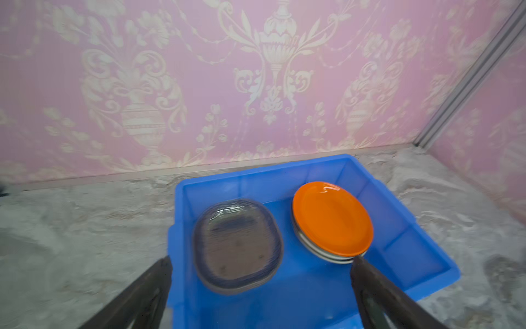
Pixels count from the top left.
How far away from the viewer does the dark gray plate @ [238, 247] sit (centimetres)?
about 31.7 cm
